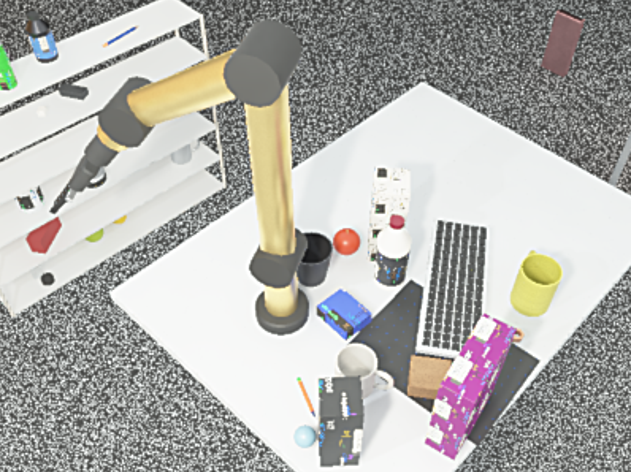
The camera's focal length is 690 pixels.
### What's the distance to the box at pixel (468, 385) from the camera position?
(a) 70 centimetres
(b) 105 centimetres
(b)

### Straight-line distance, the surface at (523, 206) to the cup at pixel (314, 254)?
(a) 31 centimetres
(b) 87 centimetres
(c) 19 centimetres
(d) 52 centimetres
(d)

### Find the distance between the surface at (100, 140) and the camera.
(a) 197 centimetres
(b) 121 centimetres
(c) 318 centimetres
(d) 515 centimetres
(b)

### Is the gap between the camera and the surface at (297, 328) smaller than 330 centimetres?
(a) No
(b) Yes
(b)

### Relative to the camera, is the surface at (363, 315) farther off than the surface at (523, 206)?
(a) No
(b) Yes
(a)

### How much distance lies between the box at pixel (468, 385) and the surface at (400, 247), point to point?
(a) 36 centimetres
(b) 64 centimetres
(a)

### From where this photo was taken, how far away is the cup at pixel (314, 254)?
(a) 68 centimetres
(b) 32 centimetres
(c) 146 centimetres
(c)

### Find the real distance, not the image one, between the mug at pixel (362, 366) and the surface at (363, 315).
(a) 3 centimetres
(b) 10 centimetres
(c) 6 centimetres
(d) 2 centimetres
(b)

